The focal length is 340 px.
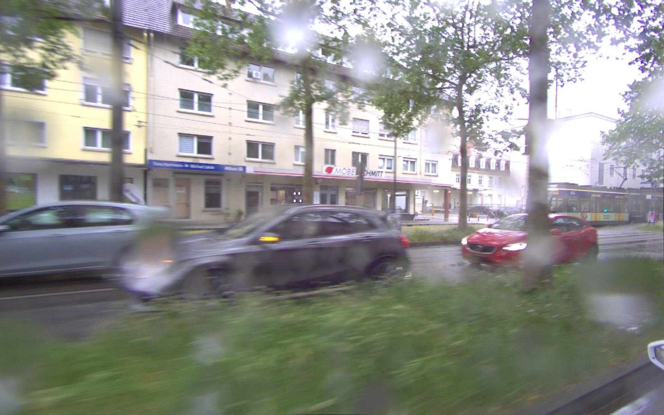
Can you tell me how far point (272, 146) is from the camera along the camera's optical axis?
2544 centimetres

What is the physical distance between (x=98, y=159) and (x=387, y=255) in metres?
20.8

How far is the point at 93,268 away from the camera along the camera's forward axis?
20.9 feet

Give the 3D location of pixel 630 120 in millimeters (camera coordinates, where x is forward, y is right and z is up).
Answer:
(29829, 25899, 7491)

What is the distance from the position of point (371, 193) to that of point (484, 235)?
23.5 m

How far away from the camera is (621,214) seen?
102ft

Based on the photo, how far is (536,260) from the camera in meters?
4.72

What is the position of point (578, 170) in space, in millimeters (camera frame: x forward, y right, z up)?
(44415, 31866, 4932)

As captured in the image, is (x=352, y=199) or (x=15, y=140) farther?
(x=352, y=199)

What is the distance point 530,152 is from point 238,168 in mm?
20652

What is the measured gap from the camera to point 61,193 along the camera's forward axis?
63.1ft

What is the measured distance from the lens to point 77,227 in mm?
6188

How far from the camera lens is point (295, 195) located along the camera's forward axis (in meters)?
29.4

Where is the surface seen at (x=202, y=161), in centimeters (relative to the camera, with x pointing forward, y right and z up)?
(2197, -851, 299)

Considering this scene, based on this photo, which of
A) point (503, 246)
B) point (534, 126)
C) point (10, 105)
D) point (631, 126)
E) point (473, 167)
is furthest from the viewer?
point (473, 167)

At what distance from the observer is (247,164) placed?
76.7ft

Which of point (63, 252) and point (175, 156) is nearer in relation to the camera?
point (63, 252)

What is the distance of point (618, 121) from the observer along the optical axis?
31.6 metres

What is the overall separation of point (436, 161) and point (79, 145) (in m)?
28.7

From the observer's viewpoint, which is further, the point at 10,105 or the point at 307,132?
the point at 10,105

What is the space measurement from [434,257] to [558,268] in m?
4.08

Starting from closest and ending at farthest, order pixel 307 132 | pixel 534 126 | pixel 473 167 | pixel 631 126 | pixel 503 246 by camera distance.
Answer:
pixel 534 126
pixel 503 246
pixel 307 132
pixel 631 126
pixel 473 167

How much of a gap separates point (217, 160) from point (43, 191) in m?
9.56
